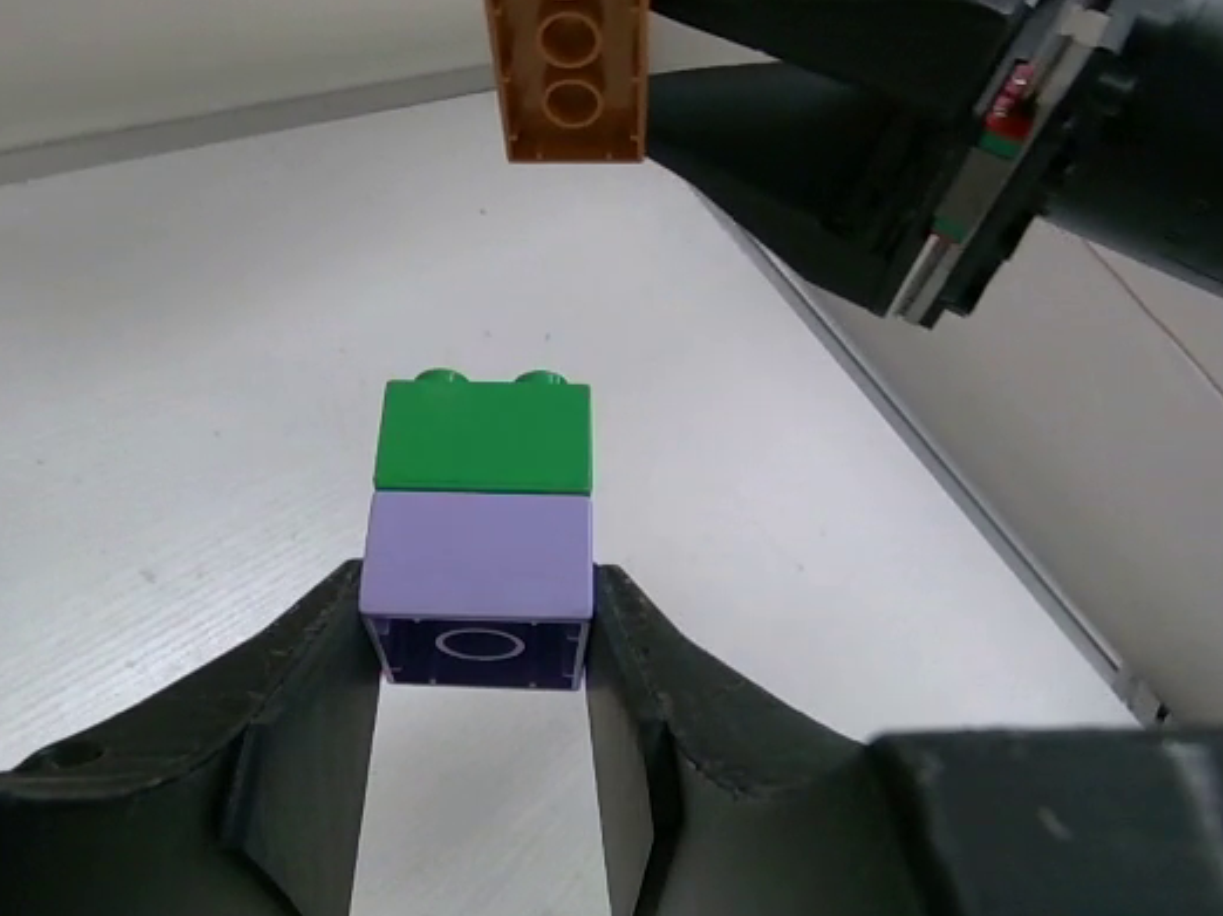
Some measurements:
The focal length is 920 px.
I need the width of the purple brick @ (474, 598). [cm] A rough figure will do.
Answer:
3 cm
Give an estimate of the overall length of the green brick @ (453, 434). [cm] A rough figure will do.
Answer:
3 cm
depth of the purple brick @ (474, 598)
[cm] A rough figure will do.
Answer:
12 cm
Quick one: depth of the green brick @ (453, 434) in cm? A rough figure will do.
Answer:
14 cm
